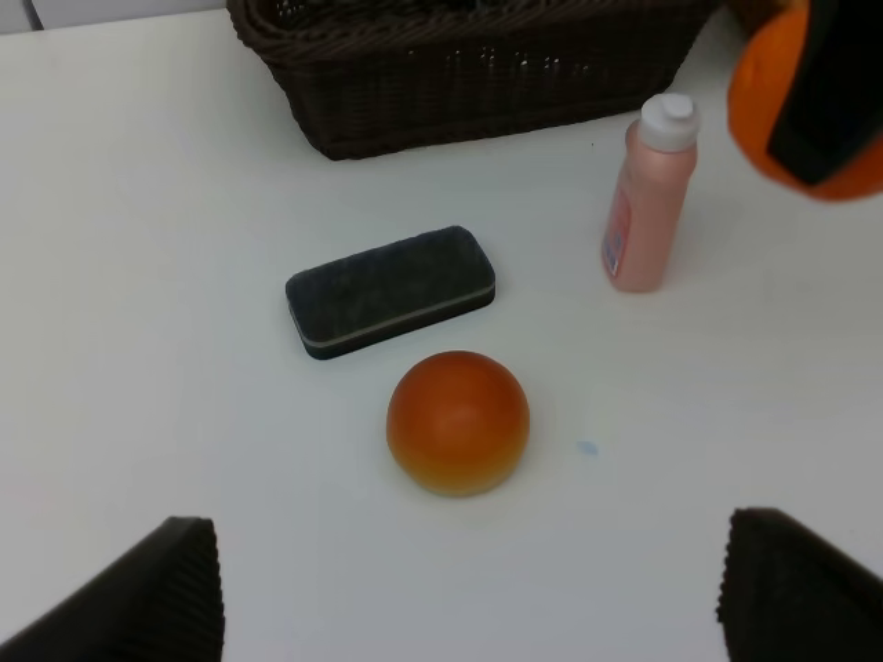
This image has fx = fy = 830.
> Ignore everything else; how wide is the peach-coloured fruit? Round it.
Approx. 7 centimeters
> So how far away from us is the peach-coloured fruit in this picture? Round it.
Approx. 38 centimeters
